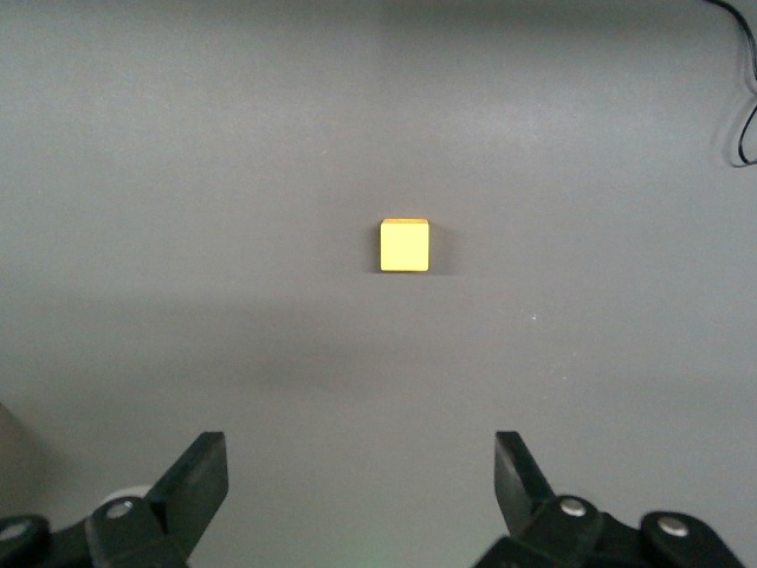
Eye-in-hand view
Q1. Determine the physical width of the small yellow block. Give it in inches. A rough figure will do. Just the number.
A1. 2

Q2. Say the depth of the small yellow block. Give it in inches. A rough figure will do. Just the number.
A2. 19

